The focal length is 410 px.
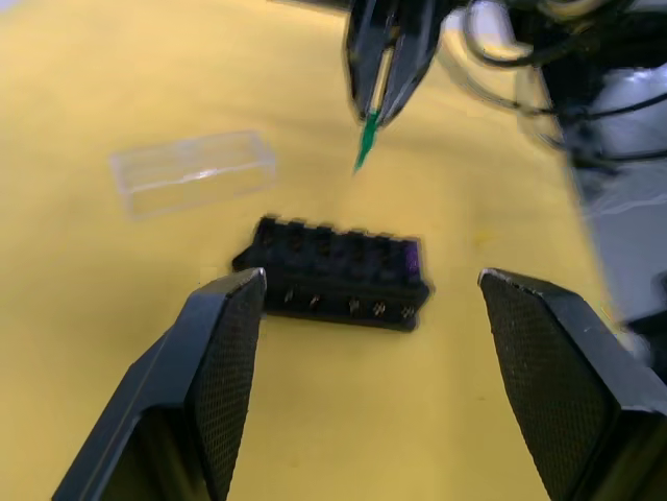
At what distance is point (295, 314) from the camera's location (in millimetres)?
216

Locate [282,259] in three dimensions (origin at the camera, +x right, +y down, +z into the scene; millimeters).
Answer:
(-26, 7, 207)

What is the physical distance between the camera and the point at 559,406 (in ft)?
0.22

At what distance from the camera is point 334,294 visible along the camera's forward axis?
211 mm

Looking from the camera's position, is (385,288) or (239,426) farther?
(385,288)

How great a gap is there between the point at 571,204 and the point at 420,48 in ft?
0.80

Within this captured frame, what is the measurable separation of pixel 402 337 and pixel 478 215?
0.389 feet

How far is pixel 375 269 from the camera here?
212 millimetres

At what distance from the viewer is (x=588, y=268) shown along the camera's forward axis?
27.8cm

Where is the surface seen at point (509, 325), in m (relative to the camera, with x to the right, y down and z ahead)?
(0.037, 0.017, 0.086)

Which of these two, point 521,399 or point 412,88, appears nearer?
point 521,399

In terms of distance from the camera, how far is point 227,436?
0.226 ft

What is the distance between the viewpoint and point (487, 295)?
3.95 inches

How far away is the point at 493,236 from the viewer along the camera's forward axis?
0.28 metres

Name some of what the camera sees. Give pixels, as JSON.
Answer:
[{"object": "clear cover", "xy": [193, 172]}, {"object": "green fuse", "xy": [365, 139]}]

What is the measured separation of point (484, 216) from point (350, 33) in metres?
0.19

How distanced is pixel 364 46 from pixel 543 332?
0.11 m
